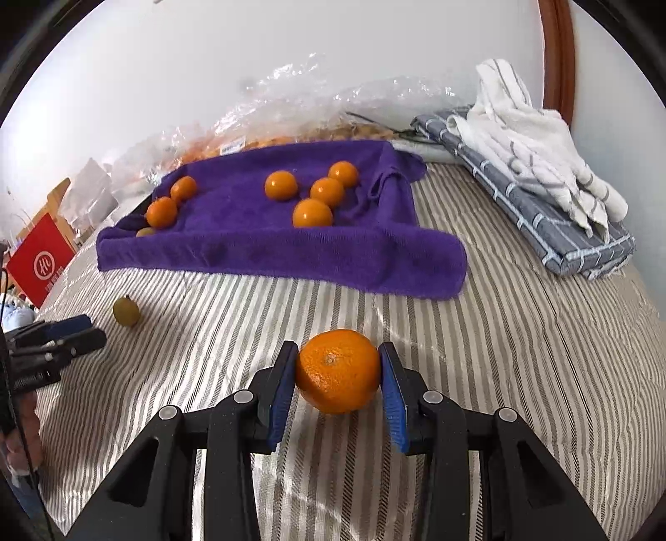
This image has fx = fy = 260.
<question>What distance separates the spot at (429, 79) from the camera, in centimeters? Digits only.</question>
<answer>27.6</answer>
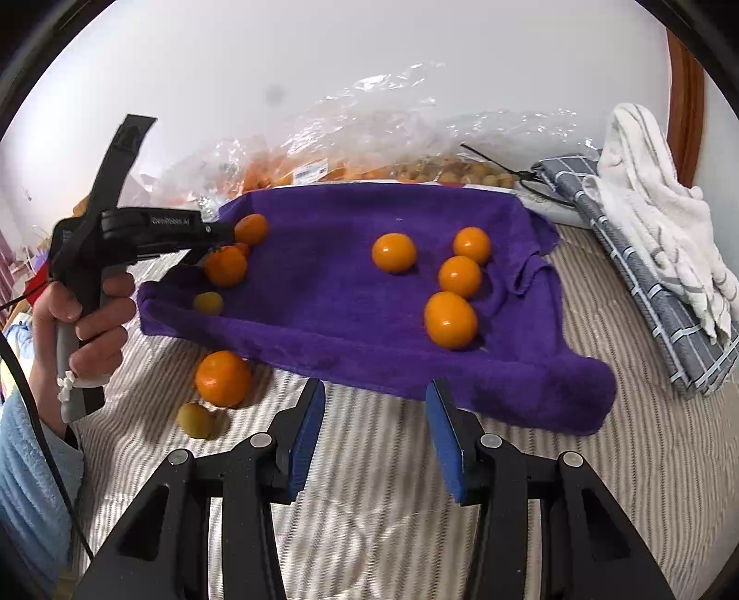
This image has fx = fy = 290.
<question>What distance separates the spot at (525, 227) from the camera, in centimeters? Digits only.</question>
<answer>20.9</answer>
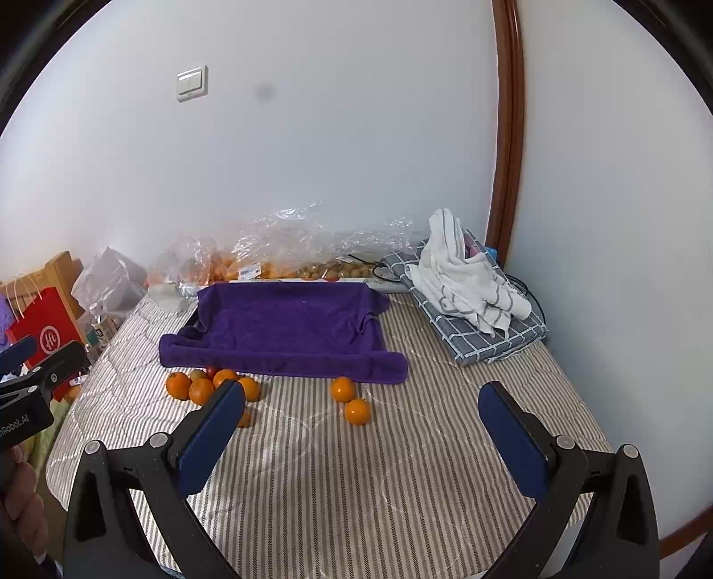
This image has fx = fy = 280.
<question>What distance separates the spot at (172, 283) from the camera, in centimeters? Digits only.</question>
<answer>53.5</answer>
